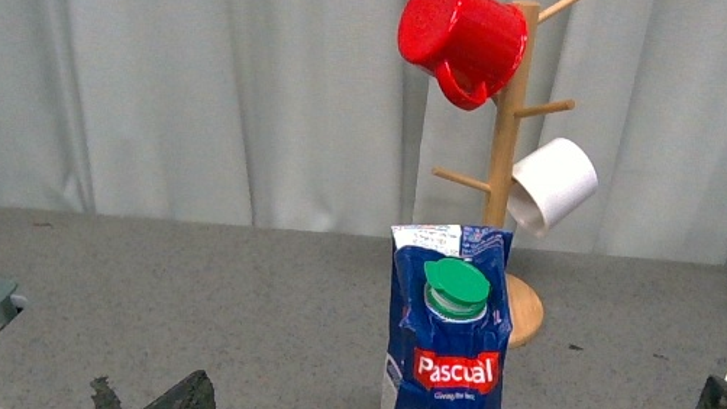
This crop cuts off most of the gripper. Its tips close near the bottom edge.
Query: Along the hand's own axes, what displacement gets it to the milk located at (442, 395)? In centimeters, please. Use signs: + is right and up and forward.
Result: [+1.2, -12.0, +13.9]
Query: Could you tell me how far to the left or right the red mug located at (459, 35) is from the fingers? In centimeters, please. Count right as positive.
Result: +3.3
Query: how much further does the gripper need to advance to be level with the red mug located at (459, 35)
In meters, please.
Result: 0.348
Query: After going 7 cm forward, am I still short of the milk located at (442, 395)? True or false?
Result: True
